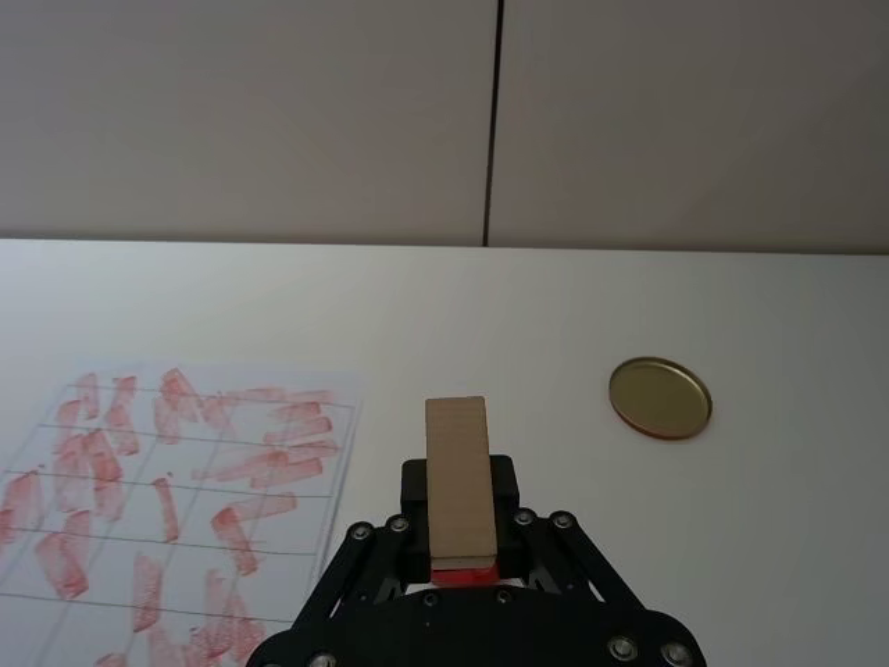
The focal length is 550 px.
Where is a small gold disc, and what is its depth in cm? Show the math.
Position in the image: (659, 396)
Opposite edges: (613, 375), (706, 422)
Span in the image = √((706 − 613)² + (422 − 375)²) = 104 px
Actual span ≈ 7.0 cm
Distance from the camera = focal length × actual span / span in the image = 550 × 7.0 / 104 = 37.0 cm
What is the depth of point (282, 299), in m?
0.444
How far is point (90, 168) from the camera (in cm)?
44.4
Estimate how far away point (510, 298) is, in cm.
45.3
